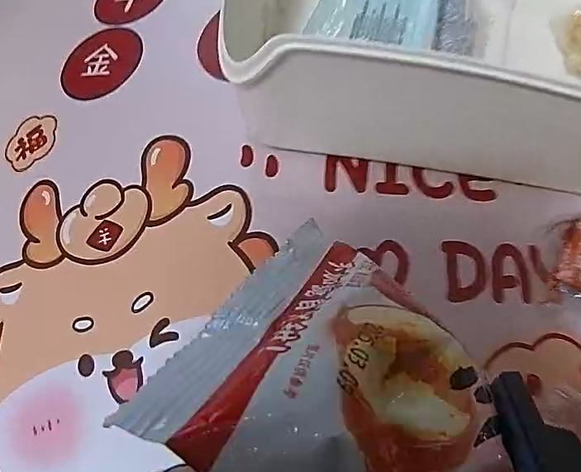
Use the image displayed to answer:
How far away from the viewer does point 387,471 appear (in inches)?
3.18

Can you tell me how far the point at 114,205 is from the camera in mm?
253

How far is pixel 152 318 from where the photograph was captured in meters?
0.227

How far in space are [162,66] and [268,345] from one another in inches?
9.84

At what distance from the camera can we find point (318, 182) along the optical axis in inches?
10.10

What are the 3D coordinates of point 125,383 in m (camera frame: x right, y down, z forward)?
(-0.076, 0.064, 0.214)

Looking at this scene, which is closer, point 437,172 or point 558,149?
point 558,149

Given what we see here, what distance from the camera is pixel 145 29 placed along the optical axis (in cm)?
30.9

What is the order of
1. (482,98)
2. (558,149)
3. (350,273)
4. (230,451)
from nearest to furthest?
(230,451) → (350,273) → (482,98) → (558,149)

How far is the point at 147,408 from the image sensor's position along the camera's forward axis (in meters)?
0.083

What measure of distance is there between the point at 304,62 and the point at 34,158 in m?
0.173

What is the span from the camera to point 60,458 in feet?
0.652

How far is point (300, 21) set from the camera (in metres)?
0.305

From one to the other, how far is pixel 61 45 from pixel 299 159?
194 mm

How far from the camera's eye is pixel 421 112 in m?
0.213

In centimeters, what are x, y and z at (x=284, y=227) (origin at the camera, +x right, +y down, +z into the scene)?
(-0.3, -0.4, 24.6)

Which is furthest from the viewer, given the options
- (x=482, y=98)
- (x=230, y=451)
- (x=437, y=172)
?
(x=437, y=172)

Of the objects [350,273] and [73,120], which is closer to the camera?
[350,273]

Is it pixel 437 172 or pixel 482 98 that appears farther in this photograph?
pixel 437 172

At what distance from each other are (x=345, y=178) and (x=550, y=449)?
19.4 centimetres

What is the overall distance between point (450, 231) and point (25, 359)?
220 millimetres

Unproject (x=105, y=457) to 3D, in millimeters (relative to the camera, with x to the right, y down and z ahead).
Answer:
(-85, 95, 199)

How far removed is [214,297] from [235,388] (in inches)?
5.88
